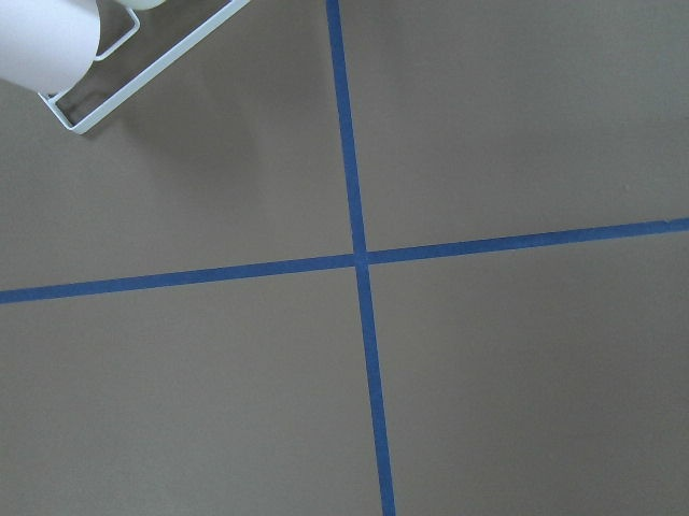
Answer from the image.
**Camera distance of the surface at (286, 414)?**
Close to 381 mm.

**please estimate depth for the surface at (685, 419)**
Looks like 378 mm.

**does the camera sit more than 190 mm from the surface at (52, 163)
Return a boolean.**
true

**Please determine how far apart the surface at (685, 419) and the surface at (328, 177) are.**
That's roughly 327 mm.

